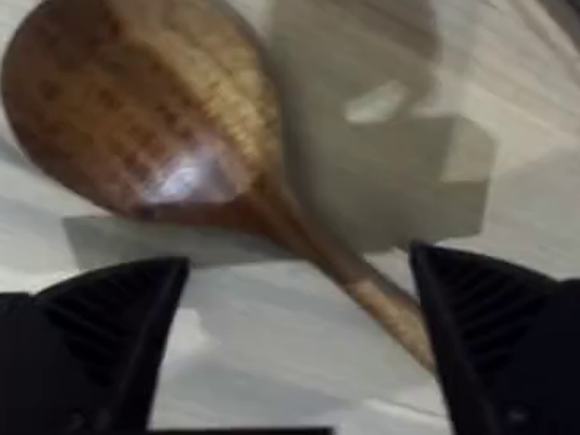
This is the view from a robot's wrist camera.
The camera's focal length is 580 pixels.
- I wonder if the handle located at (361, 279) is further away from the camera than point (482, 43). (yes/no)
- yes
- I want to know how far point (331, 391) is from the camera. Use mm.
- 250 millimetres
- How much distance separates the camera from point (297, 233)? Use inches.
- 7.5 inches
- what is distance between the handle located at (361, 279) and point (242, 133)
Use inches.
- 2.9 inches
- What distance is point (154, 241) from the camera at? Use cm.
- 19.7 centimetres
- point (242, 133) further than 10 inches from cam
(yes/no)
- no
